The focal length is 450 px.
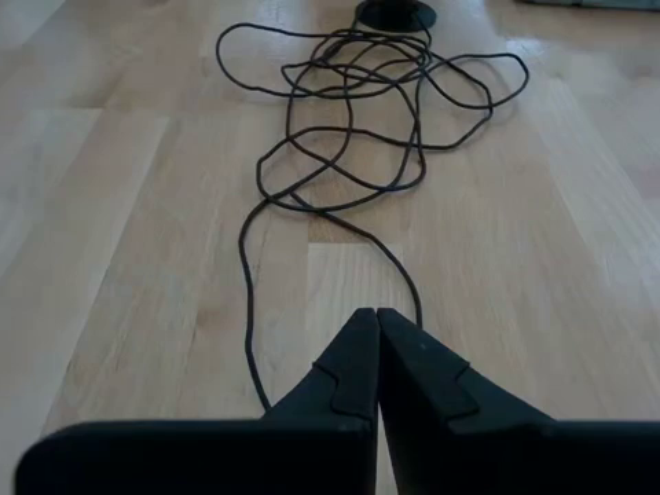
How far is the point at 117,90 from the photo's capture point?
28.6cm

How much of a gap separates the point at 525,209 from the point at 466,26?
211 mm

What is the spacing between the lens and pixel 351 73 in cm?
30.6

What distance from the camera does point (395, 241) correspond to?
20.8 cm

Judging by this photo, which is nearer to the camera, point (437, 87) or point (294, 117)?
point (294, 117)

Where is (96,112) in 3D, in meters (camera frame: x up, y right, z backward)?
(0.082, -0.142, -0.271)

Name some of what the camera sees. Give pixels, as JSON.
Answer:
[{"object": "puck", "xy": [395, 14]}, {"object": "cord", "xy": [250, 316]}]

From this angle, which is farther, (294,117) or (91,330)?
(294,117)

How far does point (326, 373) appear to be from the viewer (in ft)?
0.230

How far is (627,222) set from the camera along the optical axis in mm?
220

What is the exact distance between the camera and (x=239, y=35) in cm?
34.1

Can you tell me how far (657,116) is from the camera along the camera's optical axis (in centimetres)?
28.3

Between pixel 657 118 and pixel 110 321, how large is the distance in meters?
0.333

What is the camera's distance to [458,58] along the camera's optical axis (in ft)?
1.067

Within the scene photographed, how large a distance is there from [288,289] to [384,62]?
205 millimetres

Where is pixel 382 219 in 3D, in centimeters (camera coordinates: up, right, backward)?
(1.4, 2.6, -21.7)

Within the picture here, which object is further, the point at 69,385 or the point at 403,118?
the point at 403,118

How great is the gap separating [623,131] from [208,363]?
0.900ft
